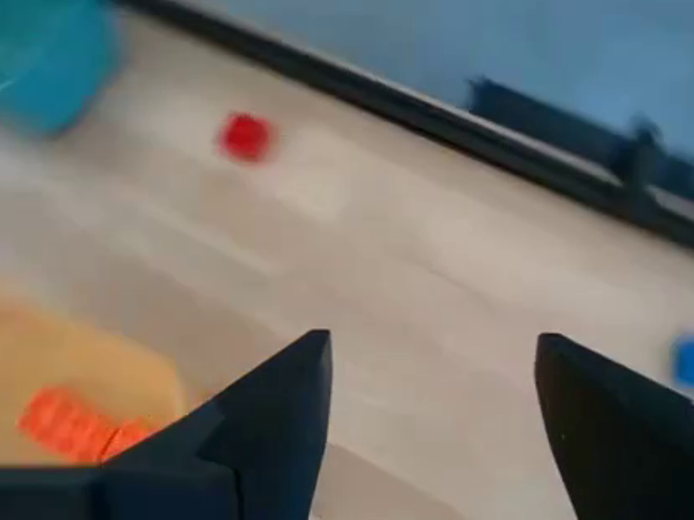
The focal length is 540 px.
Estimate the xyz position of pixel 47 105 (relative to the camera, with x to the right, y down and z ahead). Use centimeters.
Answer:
(-24.2, -12.5, 45.5)

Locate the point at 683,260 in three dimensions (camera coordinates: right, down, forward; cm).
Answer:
(25.9, 0.1, 39.3)

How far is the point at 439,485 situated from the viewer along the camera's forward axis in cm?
36.5

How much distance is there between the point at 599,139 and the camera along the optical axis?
416 millimetres

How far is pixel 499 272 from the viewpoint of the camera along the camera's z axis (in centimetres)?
40.8

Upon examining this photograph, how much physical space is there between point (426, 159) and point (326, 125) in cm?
9.1

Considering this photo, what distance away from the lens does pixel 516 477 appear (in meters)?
0.360

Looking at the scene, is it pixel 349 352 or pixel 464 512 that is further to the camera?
pixel 349 352

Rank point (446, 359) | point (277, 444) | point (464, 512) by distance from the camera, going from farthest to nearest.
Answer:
point (446, 359)
point (464, 512)
point (277, 444)

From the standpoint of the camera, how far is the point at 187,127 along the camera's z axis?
477mm

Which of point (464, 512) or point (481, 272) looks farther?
point (481, 272)

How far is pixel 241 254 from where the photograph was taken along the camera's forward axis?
43.6cm

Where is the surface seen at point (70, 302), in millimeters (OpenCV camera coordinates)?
(-216, 33, 442)

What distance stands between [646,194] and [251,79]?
344 millimetres

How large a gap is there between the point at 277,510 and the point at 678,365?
0.390 metres

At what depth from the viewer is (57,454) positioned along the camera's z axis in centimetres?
40.2

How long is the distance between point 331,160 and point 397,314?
0.465 feet

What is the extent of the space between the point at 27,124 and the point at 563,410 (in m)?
0.493

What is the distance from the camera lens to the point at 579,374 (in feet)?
0.281

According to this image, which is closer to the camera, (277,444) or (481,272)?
(277,444)

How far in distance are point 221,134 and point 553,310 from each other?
31.0 centimetres

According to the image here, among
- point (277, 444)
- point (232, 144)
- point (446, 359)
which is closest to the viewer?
point (277, 444)

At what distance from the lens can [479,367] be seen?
1.273ft
